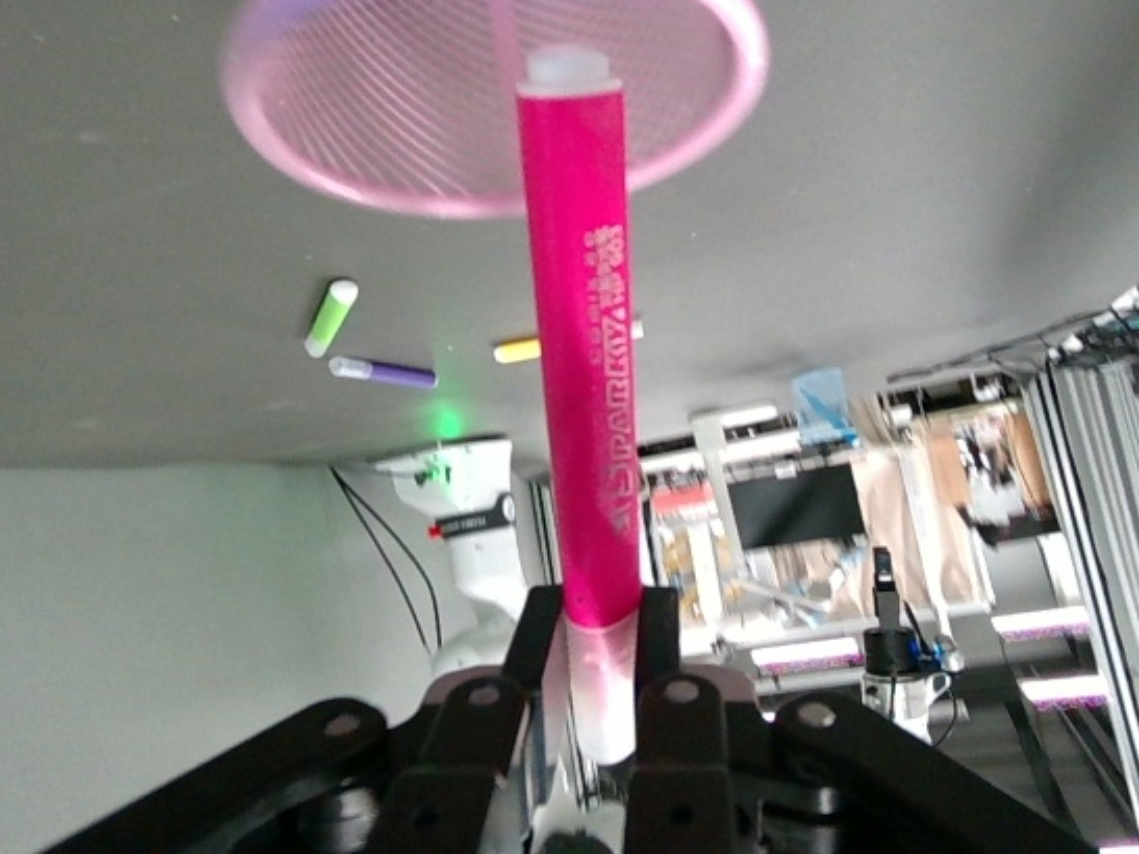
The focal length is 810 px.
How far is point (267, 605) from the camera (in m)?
1.07
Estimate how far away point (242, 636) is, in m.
1.02
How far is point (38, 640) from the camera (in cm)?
79.0
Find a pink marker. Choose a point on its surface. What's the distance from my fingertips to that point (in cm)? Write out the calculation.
Where the fingertips would meet: pixel (605, 668), depth ~ 16.4 cm
Pink marker: pixel (573, 119), depth ~ 10.6 cm
Forward = object depth - fingertip depth = 10.6 - 16.4 = -5.8 cm
Right of the fingertips ~ 0.0 cm
Down from the fingertips ~ -9.4 cm
Distance = sqrt(forward**2 + right**2 + down**2) = sqrt((-5.8)**2 + 0.0**2 + (-9.4)**2) = 11.0 cm
